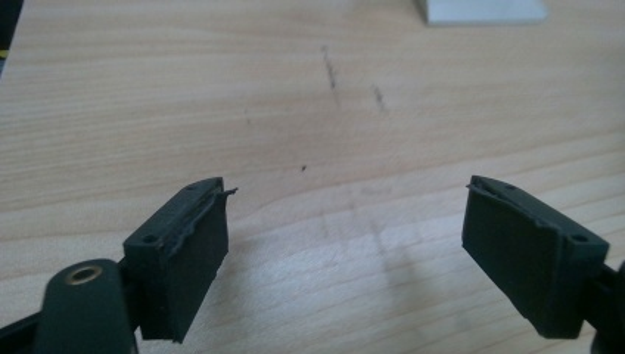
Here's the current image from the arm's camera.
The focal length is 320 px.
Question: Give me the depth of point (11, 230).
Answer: 0.115 m

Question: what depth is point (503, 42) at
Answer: 0.187 m

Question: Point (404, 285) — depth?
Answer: 0.117 m

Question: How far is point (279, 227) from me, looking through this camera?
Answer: 0.124 m

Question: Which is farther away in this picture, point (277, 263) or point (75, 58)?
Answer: point (75, 58)

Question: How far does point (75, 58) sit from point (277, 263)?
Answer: 0.142 m

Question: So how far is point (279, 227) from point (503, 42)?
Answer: 0.171 m

